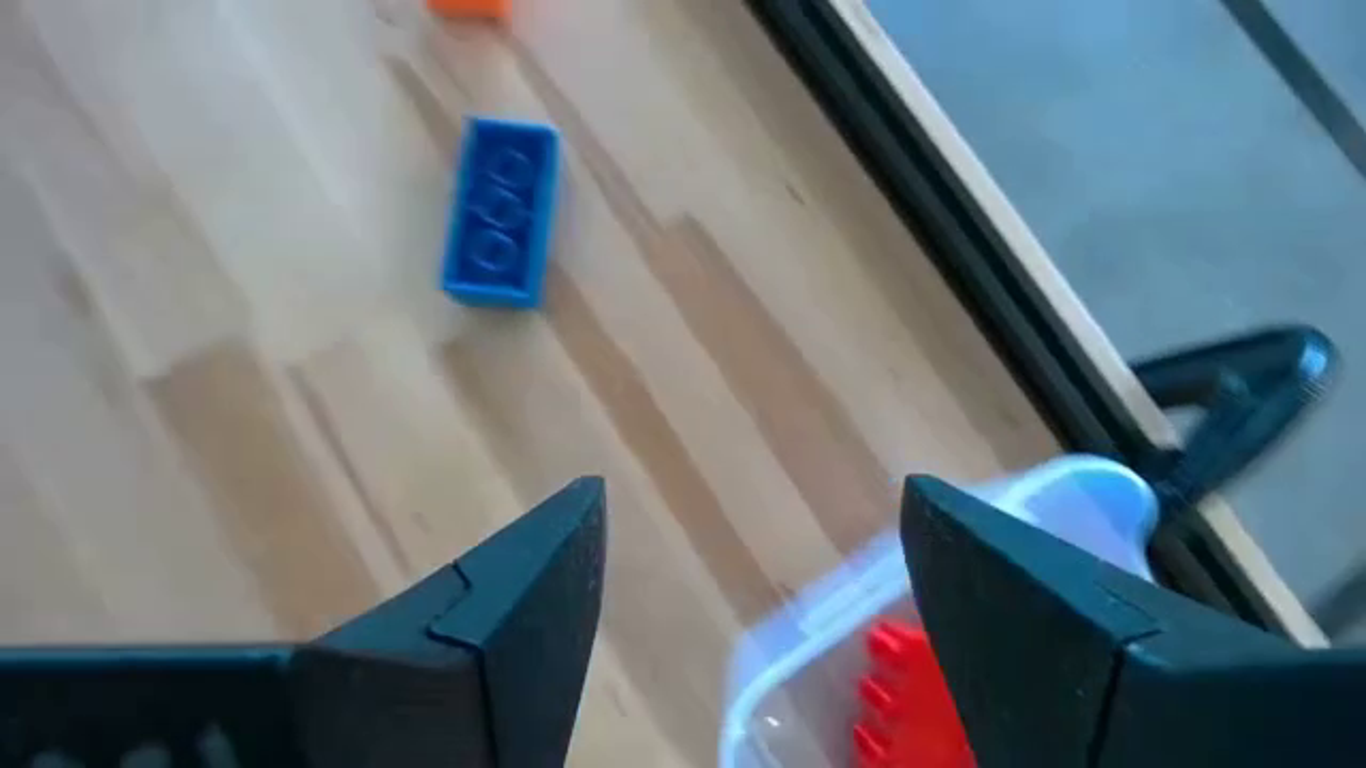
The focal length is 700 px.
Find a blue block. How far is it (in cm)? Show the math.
Location: (502, 210)
Edges: (488, 306), (517, 122)
Span in pixels = sqrt((517 - 488)^2 + (306 - 122)^2) = 186 px
True span ≈ 6.8 cm
Depth = focal length * true span / span in pixels = 700 * 6.8 / 186 = 25.6 cm
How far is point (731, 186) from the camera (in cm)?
27.9
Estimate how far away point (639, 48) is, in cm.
28.6
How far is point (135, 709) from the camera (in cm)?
3.6
